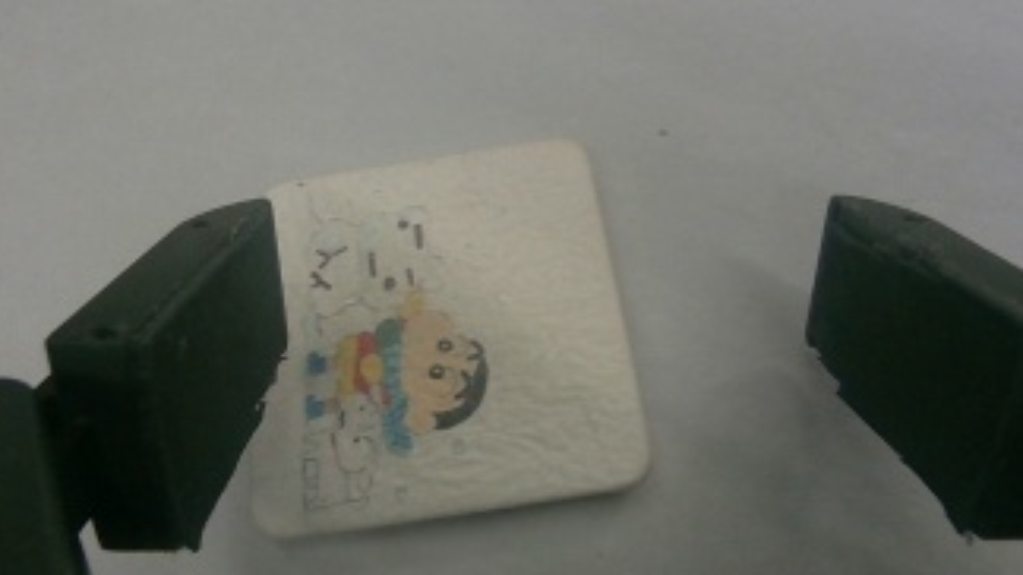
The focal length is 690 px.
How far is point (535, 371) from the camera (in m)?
0.101
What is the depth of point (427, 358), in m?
0.102
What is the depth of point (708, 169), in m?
0.117
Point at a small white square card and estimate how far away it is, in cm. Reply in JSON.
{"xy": [456, 409], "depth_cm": 9.9}
